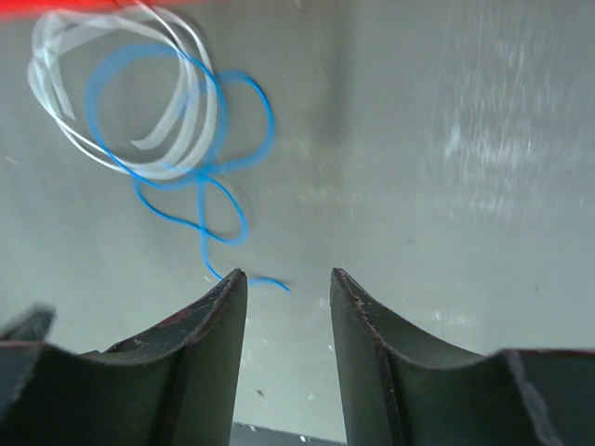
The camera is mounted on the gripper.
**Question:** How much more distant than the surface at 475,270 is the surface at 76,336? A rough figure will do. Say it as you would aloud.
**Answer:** one hundred thirty-eight millimetres

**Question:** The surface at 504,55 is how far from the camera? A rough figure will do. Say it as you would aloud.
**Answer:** one hundred sixty-eight millimetres

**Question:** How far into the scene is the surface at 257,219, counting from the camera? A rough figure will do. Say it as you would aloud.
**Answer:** two hundred forty-five millimetres

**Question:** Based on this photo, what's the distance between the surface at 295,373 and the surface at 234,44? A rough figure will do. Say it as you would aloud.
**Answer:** two hundred sixty-one millimetres

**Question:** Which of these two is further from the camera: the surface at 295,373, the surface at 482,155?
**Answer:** the surface at 295,373

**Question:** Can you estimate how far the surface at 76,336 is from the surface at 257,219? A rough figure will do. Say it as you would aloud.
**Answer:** two hundred fifty-nine millimetres

